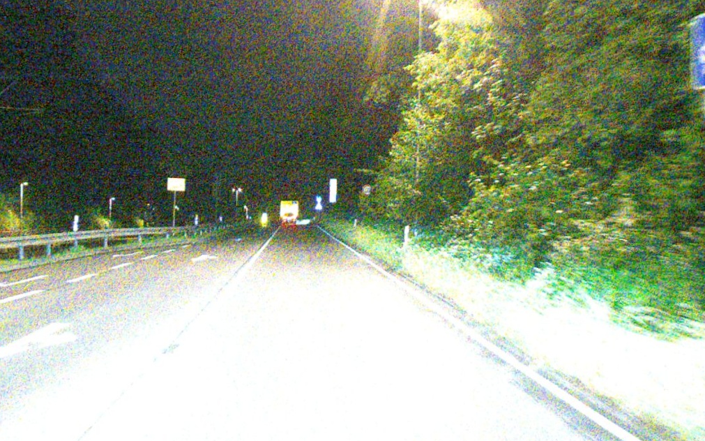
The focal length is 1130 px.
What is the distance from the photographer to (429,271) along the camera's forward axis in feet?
77.8

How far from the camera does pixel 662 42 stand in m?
15.4

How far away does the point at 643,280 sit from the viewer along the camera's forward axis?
516 inches

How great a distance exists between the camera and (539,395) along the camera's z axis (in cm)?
958

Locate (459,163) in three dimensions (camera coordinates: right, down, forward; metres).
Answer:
(3.05, -1.55, 32.30)

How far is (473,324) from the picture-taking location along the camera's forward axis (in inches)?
607

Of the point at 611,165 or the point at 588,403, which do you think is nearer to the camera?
the point at 588,403

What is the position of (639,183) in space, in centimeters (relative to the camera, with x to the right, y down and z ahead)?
(377, -46, 1498)

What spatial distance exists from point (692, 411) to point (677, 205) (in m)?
5.47

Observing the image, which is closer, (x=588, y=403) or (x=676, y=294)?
(x=588, y=403)

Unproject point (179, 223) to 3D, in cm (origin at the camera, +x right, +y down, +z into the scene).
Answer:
(-871, 15, 5633)

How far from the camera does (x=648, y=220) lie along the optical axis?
47.2ft

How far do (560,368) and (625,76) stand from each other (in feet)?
16.7

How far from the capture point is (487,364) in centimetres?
1147

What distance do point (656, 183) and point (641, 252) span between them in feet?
4.52

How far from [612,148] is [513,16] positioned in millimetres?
9383

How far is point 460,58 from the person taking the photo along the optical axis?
2891 centimetres

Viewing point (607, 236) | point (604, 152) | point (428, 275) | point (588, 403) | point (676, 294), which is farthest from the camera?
point (428, 275)

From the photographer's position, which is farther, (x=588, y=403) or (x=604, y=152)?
(x=604, y=152)

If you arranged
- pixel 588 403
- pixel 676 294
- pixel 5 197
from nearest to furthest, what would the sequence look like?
pixel 588 403 < pixel 676 294 < pixel 5 197

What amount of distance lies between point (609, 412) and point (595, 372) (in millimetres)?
1850

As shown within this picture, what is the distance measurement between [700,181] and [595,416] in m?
5.41

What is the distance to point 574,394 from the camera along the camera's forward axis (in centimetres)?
962
